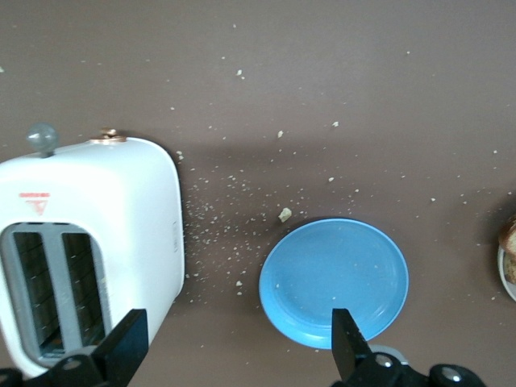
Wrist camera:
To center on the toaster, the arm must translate left.
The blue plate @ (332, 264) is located 11.3 inches from the end effector's fingertips.
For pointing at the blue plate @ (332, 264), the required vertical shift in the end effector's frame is down.
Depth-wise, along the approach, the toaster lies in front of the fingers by 3.8 inches.
